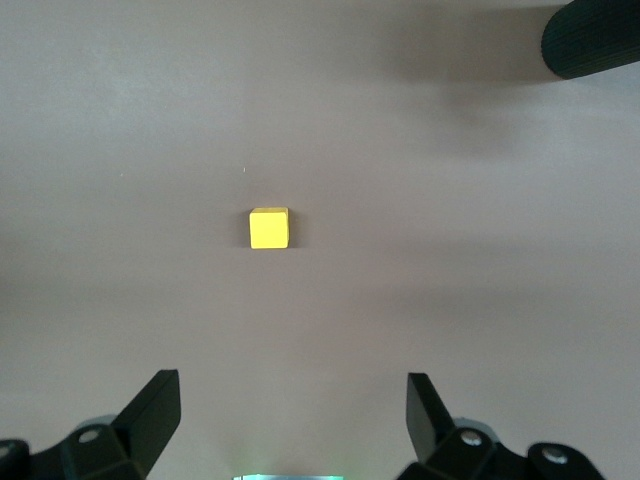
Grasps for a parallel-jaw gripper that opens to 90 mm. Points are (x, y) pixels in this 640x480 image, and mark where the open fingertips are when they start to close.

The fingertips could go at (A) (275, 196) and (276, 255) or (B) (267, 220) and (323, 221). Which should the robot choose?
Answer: A

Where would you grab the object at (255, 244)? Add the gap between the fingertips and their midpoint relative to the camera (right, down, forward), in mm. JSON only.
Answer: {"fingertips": [[246, 226], [295, 226]], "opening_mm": 69, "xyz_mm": [-73, -21, 550]}

